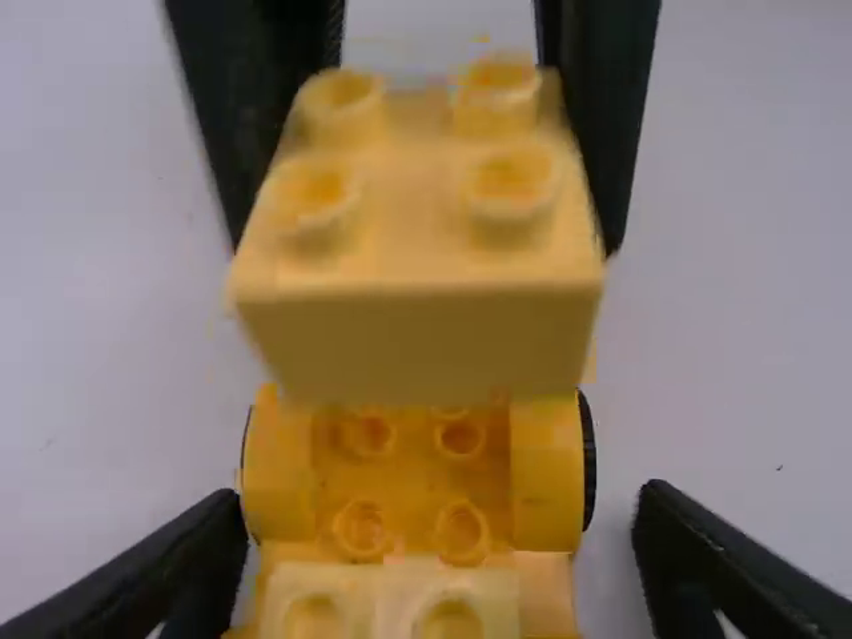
Operator: Shift the hand to face the yellow block seen at 418,262: how much over and up or down?
Options: left 0.1 inches, up 2.2 inches | left 0.1 inches, down 2.2 inches
Robot: left 0.1 inches, up 2.2 inches
